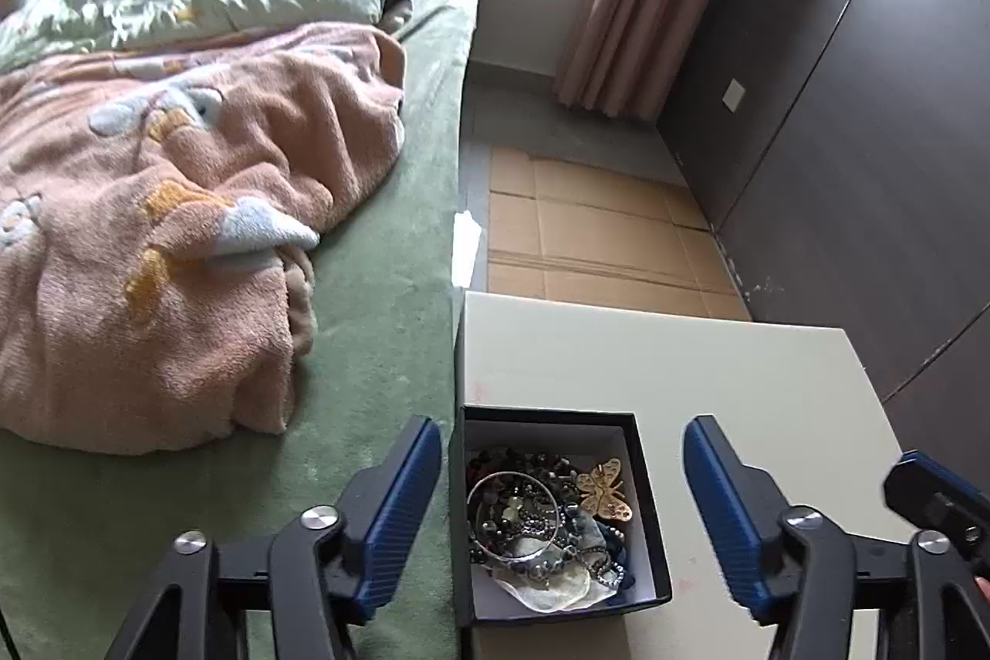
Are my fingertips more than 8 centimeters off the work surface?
yes
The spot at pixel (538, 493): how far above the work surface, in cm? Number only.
3.3
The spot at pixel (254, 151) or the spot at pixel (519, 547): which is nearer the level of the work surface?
spot at pixel (519, 547)
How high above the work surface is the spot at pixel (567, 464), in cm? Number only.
2.6
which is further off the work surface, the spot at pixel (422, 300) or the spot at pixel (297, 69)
spot at pixel (297, 69)
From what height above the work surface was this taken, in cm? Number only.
28.2
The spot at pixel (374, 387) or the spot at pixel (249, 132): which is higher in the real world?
spot at pixel (249, 132)
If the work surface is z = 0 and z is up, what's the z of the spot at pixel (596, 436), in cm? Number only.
4.4
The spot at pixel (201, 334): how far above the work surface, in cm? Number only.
5.9
